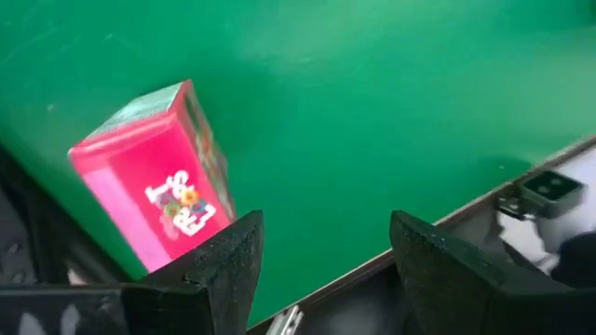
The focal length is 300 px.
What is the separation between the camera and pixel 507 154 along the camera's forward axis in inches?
14.36

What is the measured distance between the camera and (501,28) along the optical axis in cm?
29.4

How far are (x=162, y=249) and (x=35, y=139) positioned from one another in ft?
0.510

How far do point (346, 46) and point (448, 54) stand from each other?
0.355 feet

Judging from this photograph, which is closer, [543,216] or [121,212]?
[121,212]

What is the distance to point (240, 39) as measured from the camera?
0.225 metres

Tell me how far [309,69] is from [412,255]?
0.197 m

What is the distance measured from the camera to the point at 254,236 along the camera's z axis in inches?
3.55

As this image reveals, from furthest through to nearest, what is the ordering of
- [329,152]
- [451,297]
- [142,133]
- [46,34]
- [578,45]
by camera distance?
1. [578,45]
2. [329,152]
3. [46,34]
4. [142,133]
5. [451,297]

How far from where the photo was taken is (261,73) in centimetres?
24.0

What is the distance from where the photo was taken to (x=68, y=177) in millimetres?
224

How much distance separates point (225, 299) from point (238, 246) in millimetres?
13

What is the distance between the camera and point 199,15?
0.211m

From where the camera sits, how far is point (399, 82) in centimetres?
28.2

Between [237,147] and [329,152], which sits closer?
[237,147]

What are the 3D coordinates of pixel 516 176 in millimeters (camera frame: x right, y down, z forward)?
(276, 7, 383)

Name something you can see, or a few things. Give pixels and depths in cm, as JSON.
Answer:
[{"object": "pink-red carton", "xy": [159, 177], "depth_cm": 12.3}]

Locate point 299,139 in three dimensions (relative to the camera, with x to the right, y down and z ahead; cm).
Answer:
(-0.1, -2.8, 27.2)
